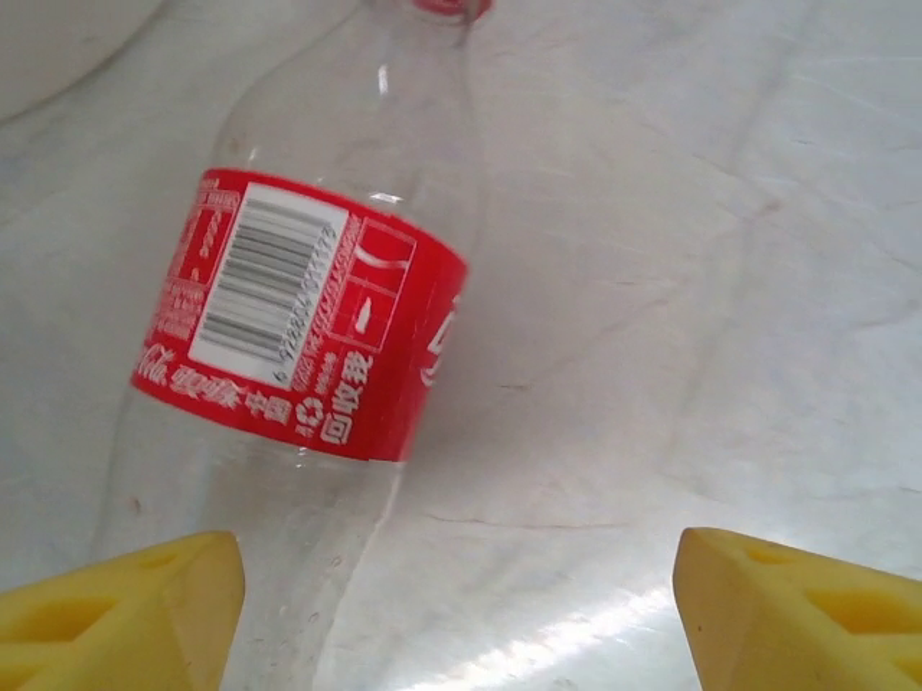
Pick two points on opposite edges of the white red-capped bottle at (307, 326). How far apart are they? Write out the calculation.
Physical span ≈ 5.6 cm
Endpoints: (167, 278), (435, 371)
Span in pixels = √((435 - 167)² + (371 - 278)²) = 284 px
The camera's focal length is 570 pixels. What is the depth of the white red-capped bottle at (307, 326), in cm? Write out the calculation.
Distance = focal length × physical span / span in pixels = 570 × 5.6 / 284 = 11.2 cm
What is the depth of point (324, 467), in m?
0.114
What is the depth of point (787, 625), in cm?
6.4
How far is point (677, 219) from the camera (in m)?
0.170
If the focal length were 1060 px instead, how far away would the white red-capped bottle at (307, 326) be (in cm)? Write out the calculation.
Distance = focal length × physical span / span in pixels = 1060 × 5.6 / 284 = 20.9 cm
